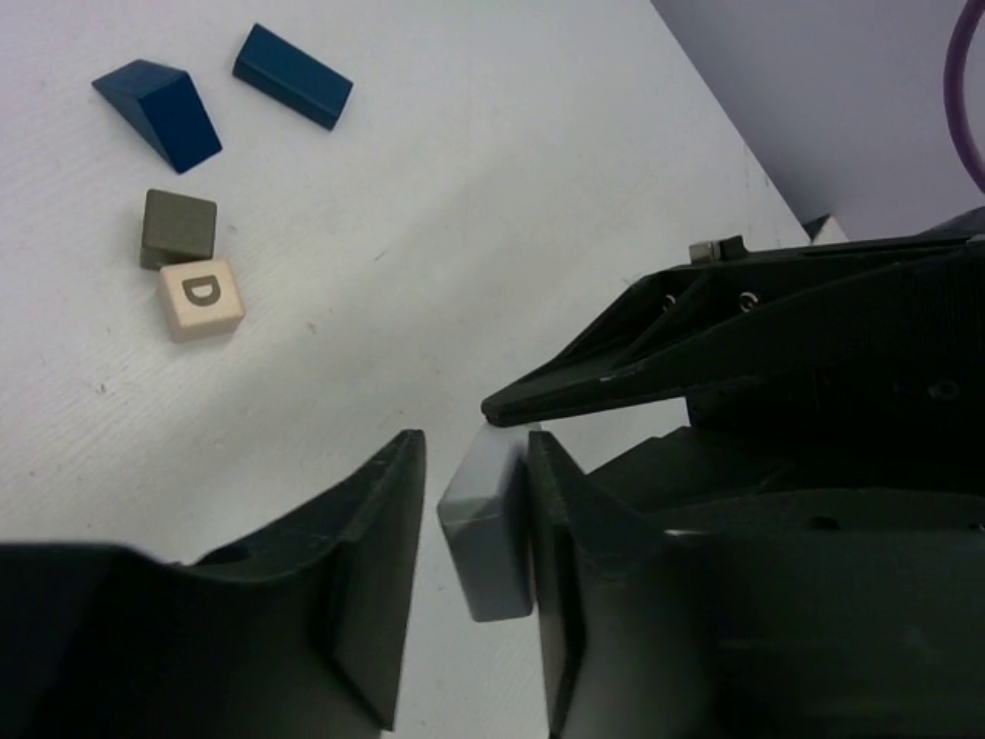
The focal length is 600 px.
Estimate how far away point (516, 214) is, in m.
0.440
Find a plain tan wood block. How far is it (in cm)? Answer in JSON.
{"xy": [200, 293], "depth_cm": 27.7}
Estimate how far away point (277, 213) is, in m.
0.347
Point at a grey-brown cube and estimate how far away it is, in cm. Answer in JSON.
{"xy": [179, 222], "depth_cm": 27.9}
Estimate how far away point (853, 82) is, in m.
0.562
